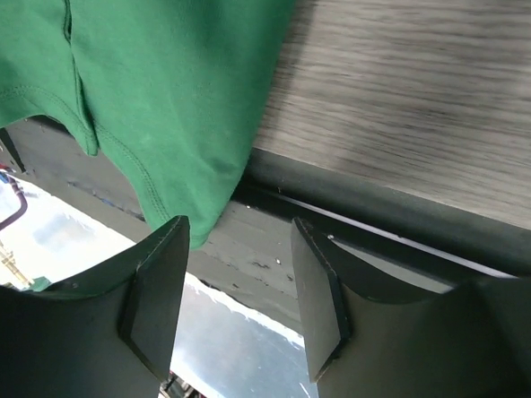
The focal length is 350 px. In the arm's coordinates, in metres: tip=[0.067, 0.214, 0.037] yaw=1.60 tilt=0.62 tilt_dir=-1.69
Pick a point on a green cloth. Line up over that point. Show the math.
Green cloth: pixel (151, 61)
Spot straight below the gripper: (286, 173)
Gap right in the image ≈ -0.051 m
Gap up in the image ≈ 0.054 m
Image right, in the arm's axes = (cos(yaw), sin(yaw)) = (cos(1.60), sin(1.60)) = (-0.029, 1.000)
Image up, in the arm's axes = (-sin(yaw), cos(yaw)) = (-1.000, -0.029)
Move = gap right × image right + gap up × image up = -0.051 × (-0.029, 1.000) + 0.054 × (-1.000, -0.029) = (-0.053, -0.053) m
Target = tip + move = (0.067, 0.214) + (-0.053, -0.053) = (0.014, 0.161) m
Length of the move = √((-0.053)² + (-0.053)²) = 0.075 m
Lined up to begin with (within 0.02 m)? 0.075 ≥ 0.02, so no
